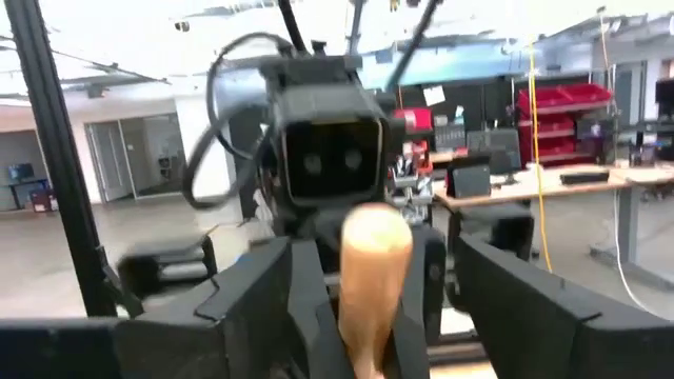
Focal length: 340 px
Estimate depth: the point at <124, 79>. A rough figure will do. Depth: 5.0 m.
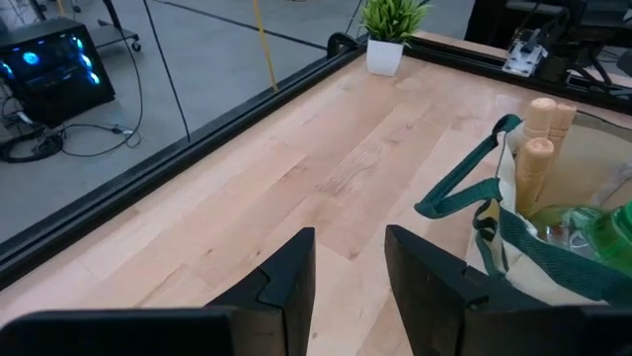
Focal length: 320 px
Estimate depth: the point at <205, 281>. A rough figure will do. Depth: 0.3 m.
